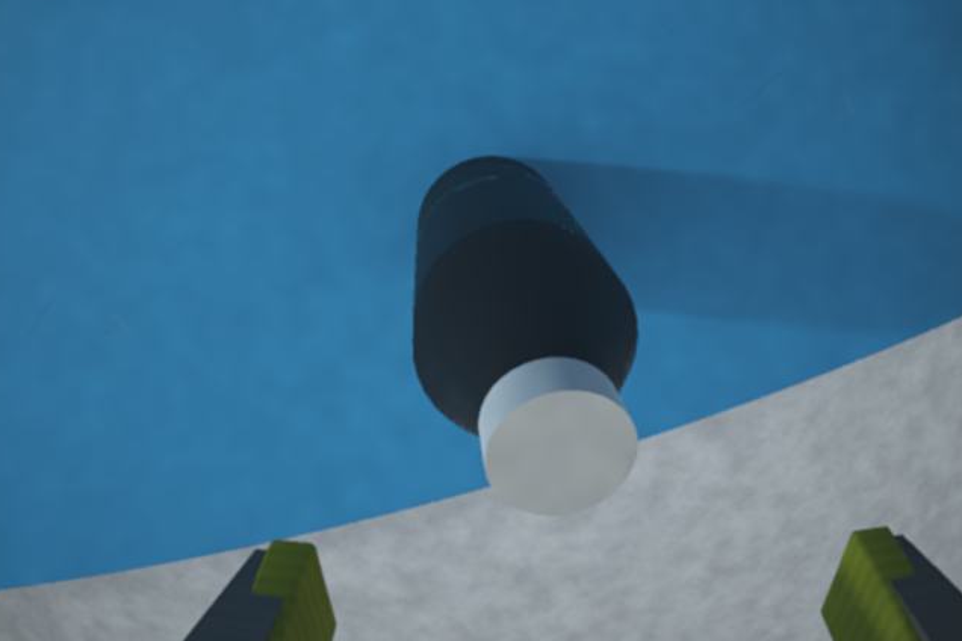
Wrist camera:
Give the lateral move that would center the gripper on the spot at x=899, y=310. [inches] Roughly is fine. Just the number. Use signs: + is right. +7
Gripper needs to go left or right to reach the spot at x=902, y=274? right
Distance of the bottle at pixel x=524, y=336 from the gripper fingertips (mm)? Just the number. 59
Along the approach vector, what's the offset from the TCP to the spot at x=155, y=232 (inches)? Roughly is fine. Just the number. 7
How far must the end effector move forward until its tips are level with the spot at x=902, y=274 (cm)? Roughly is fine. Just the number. 22
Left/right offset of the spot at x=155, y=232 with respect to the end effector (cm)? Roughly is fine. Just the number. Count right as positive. -16
